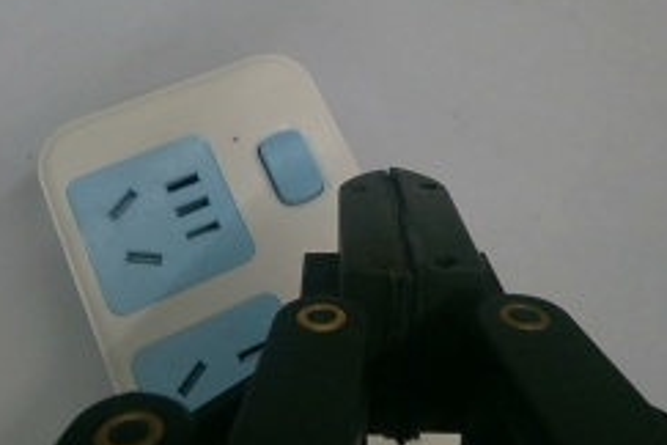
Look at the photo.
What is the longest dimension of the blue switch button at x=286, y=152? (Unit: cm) 1.8 centimeters
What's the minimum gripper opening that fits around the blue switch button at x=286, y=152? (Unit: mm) 12 millimeters
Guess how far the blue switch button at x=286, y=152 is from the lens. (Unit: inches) 5.8 inches
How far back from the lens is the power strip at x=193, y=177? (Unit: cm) 14.3 centimeters
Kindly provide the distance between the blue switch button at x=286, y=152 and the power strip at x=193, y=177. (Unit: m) 0.023 meters
